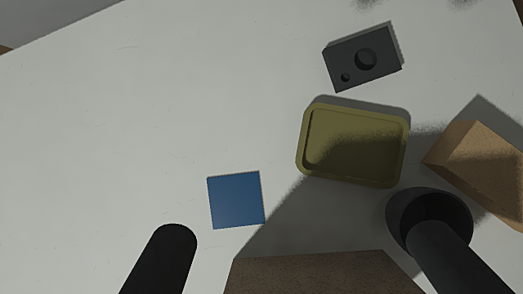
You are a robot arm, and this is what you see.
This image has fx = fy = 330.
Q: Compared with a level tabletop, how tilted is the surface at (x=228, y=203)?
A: 0 degrees
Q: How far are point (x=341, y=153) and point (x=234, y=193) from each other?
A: 0.112 meters
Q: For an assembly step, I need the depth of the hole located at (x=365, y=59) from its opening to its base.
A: 0.012 meters
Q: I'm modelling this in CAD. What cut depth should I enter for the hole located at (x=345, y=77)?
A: 0.007 meters
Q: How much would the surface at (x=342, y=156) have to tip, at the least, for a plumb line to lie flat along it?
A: 90 degrees
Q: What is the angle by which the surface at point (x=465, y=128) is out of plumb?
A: 1 degree
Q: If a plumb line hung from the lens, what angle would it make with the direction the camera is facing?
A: 3 degrees
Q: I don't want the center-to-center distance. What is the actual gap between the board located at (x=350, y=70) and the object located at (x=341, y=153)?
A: 0.013 meters
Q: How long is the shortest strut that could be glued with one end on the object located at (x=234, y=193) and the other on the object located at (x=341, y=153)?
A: 0.038 meters
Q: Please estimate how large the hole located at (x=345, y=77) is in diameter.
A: 0.009 meters
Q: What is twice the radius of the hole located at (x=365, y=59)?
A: 0.021 meters
